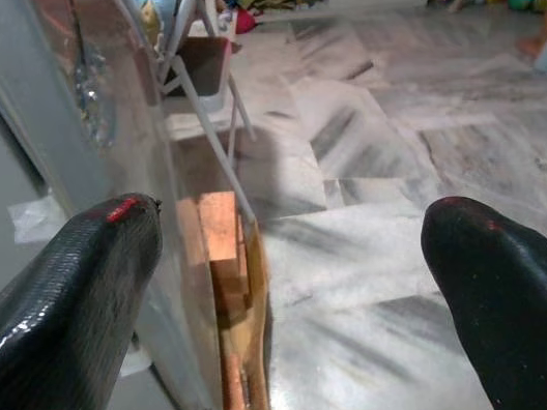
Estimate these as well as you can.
- 3D dist point (x=114, y=331) to point (x=310, y=339): 90 cm
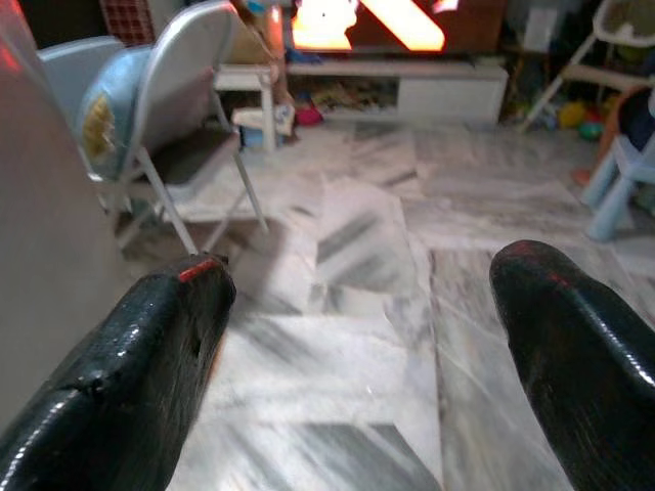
- 3D dist point (x=187, y=347) to point (x=406, y=374): 101 cm
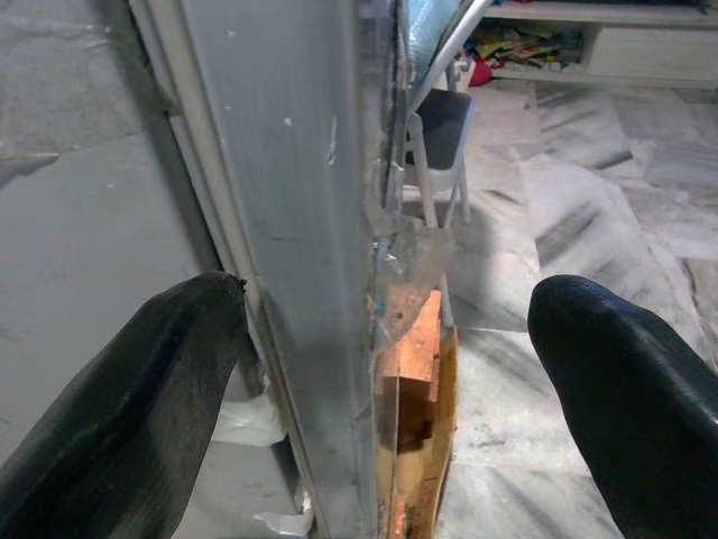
- 3D dist point (x=670, y=502) to point (x=17, y=300): 14 cm
